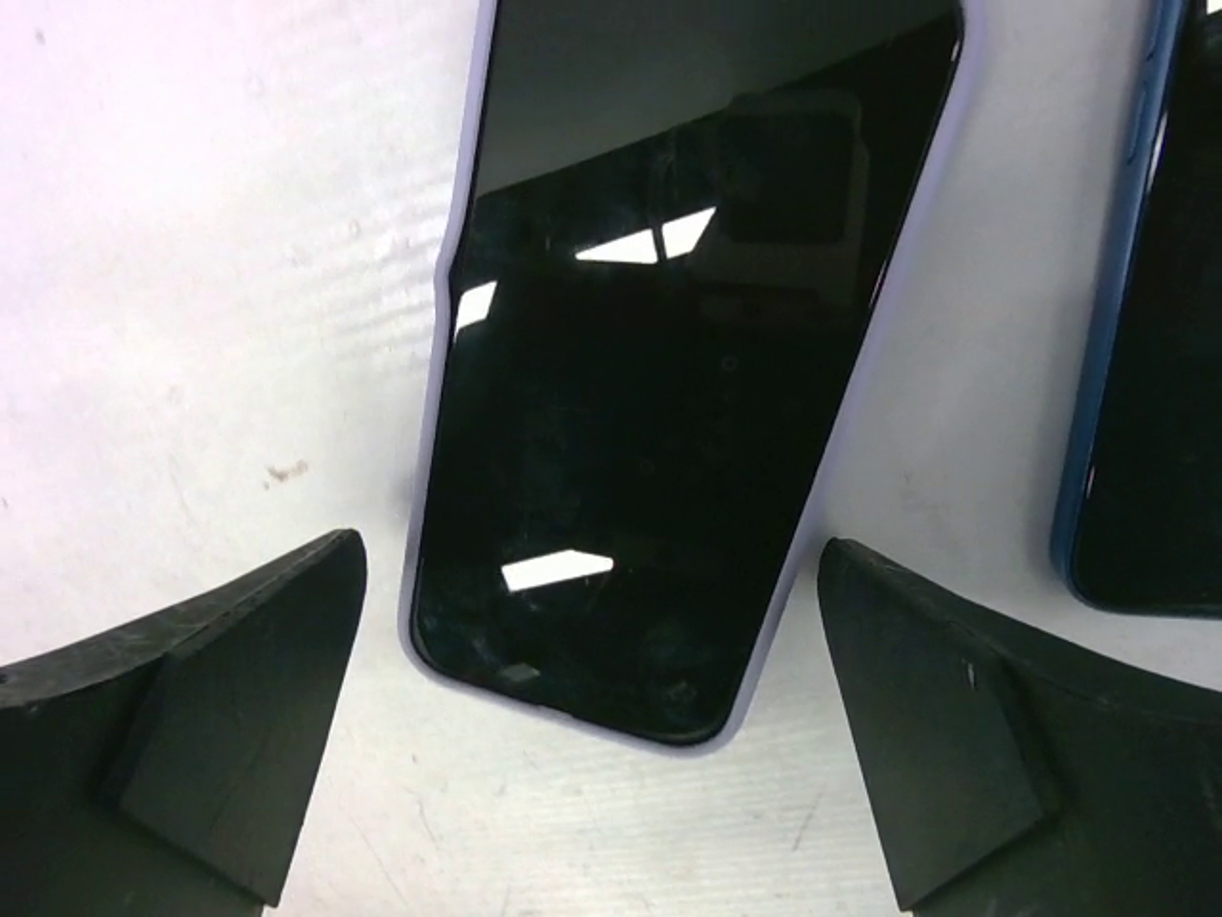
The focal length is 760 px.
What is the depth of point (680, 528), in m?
0.138
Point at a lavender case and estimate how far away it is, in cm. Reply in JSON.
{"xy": [436, 574], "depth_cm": 14.9}
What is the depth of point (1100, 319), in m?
0.124
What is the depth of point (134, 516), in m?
0.172
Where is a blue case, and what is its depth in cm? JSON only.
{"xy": [1146, 383], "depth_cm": 12.4}
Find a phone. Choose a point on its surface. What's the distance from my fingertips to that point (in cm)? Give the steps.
Where the fingertips would meet: at (592, 550), depth ≈ 14.9 cm
Phone: at (669, 363), depth ≈ 12.9 cm
Forward = object depth - fingertip depth = 12.9 - 14.9 = -2.0 cm
Right of the fingertips ≈ 1.4 cm
Down from the fingertips ≈ -3.4 cm
Total distance = √(forward² + right² + down²) = √((-2.0)² + 1.4² + (-3.4)²) = 4.2 cm
